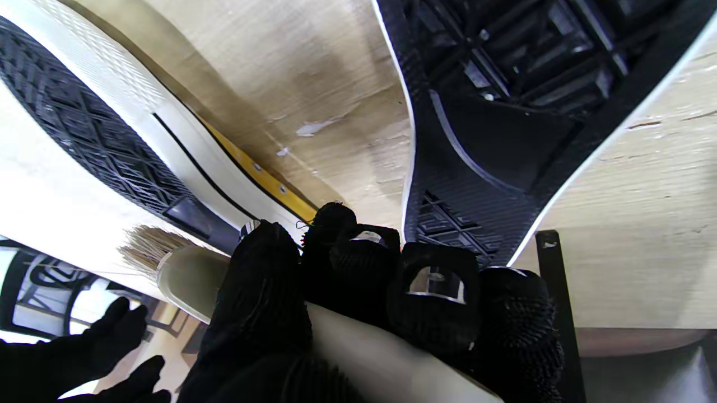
[request] Which is closer to the camera if you compare the spot at (678, 318) and the spot at (113, 238)?
[reply] The spot at (678, 318).
[request] Report the depth value at the spot at (706, 185). Give it in cm. No need to be exact. Spell it out.
[reply] Sixteen centimetres.
[request] How much distance separates the camera from the spot at (200, 229) in cm? No need to be exact. Spell it out.
[reply] Twenty-two centimetres.
[request] How far is the spot at (678, 318) from the spot at (700, 96) in cm? No need to be exact. Spell it out.
[reply] Twenty-seven centimetres.
[request] Has the spot at (91, 218) got more than 20 centimetres of space between it and the camera? (Y/N)
[reply] Y.
[request] is the spot at (138, 204) nearer to camera compared to the spot at (700, 96)
(Y/N)
[reply] N.
